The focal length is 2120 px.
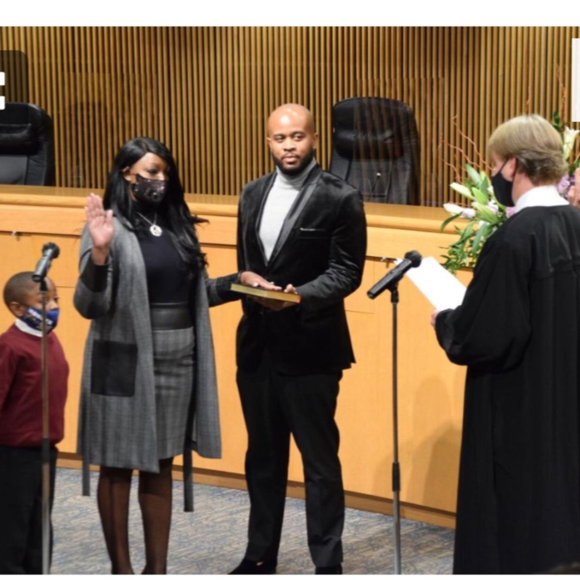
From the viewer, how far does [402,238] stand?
837 centimetres

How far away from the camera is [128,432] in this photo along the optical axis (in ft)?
21.9

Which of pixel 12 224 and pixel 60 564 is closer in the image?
pixel 60 564

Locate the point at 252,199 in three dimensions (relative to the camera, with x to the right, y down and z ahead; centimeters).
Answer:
(-13, -32, 738)

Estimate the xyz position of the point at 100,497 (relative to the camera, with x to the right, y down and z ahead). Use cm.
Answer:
(-62, 67, 687)

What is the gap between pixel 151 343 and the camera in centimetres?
665

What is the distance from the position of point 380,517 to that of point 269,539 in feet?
4.26

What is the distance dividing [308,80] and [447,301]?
585cm

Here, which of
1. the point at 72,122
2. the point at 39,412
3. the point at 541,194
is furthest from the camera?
the point at 72,122

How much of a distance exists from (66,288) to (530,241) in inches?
160

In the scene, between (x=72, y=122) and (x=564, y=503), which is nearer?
(x=564, y=503)

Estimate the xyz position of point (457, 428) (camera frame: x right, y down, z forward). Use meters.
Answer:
(0.66, 0.55, 8.35)

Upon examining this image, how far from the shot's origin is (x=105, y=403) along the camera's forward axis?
670cm

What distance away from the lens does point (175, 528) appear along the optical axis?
849cm

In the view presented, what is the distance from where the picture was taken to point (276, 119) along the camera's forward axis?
7201 millimetres

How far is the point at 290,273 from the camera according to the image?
23.7ft

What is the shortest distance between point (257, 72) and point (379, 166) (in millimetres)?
1698

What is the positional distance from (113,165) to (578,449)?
6.10 ft

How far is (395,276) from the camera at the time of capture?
6268mm

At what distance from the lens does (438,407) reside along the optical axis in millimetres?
8387

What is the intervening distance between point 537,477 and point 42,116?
19.2ft

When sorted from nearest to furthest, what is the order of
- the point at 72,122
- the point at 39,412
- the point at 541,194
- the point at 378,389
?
the point at 541,194 < the point at 39,412 < the point at 378,389 < the point at 72,122

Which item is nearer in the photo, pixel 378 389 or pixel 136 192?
pixel 136 192
